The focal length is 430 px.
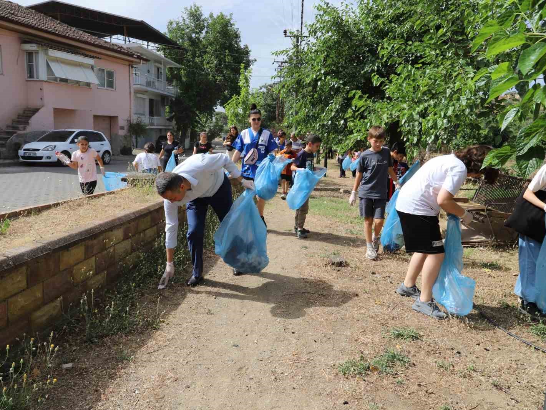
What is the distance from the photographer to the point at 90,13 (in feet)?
92.7

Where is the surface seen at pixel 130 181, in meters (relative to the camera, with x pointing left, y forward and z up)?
(2.18, 6.62, 0.36)

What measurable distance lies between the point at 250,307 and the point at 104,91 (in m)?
22.2

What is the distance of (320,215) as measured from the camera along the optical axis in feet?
28.4

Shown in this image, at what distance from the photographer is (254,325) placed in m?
3.67

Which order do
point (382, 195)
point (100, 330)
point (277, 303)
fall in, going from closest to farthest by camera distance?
point (100, 330) < point (277, 303) < point (382, 195)

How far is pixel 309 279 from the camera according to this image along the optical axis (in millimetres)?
4799

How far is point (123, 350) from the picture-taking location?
313 cm

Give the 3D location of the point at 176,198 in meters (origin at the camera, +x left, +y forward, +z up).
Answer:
(0.82, 3.67, 0.06)

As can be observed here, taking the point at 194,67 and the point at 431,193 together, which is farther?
the point at 194,67

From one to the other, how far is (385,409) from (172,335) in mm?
1708

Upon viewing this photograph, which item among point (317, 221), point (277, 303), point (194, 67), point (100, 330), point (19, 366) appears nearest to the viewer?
point (19, 366)

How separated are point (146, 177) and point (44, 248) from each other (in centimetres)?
371

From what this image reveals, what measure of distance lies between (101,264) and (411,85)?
5414mm

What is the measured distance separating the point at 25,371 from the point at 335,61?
374 inches

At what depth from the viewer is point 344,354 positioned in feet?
10.5

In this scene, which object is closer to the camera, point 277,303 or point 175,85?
point 277,303

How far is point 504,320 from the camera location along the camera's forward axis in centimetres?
391

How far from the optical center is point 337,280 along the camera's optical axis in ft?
15.7

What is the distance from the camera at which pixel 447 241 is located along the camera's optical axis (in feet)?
12.6

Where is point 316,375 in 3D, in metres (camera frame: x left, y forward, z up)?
(-0.29, 2.92, -1.15)

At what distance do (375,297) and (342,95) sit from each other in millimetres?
6953

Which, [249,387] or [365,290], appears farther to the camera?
[365,290]
